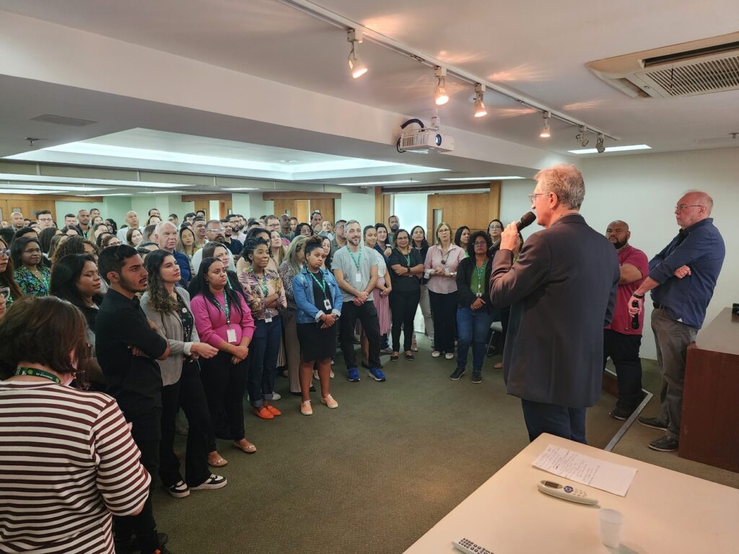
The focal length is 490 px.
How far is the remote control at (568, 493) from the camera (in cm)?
155.4
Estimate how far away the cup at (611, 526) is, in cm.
132.7
